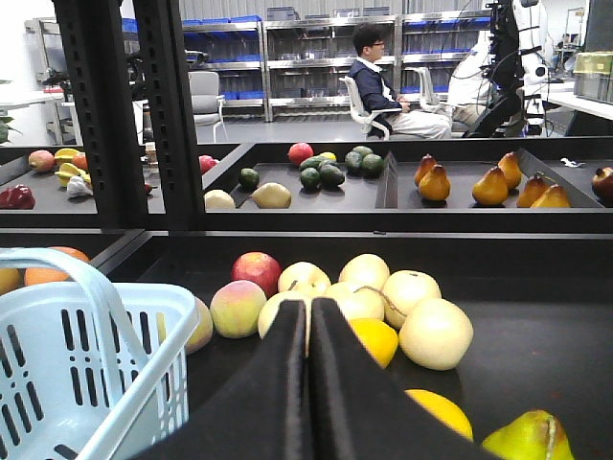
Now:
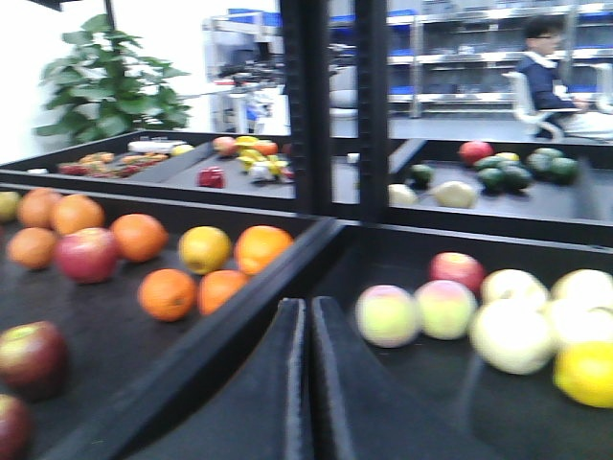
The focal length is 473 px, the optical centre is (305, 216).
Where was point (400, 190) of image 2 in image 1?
[221, 195]
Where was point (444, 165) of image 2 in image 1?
[274, 167]
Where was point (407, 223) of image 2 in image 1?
[221, 228]
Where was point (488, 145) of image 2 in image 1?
[309, 146]
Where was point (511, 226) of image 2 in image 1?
[313, 221]
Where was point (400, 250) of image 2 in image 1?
[210, 255]
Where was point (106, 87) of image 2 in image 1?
out of view
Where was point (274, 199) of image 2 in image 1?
[82, 215]
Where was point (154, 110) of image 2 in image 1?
out of view
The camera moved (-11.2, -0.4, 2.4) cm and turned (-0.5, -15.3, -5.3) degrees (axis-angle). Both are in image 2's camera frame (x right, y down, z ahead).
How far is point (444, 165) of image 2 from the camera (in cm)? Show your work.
Same point in image 1: (274, 167)
Lens distortion: small
Without the rotation = (274, 167) rotated by (0.5, 15.3, 5.3) degrees = (407, 165)
Shift in x = 407 − 444 = -37 px
Pixels from centre = 407 − 305 = 102 px
Depth = (focal length × move right − pixels from centre × move ahead) / shift = (473 × (-11.2) − 102 × 2.4) / (-37) = (-5297.6 − 244.8) / (-37) = -5542.4 / (-37) = 149.8 cm
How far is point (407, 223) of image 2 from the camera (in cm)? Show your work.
Same point in image 1: (221, 228)
Lens distortion: small
Without the rotation = (221, 228) rotated by (0.5, 15.3, 5.3) degrees = (348, 222)
Shift in x = 348 − 407 = -59 px
Pixels from centre = 348 − 305 = 43 px
Depth = (focal length × move right − pixels from centre × move ahead) / shift = (473 × (-11.2) − 43 × 2.4) / (-59) = (-5297.6 − 103.2) / (-59) = -5400.8 / (-59) = 91.5 cm
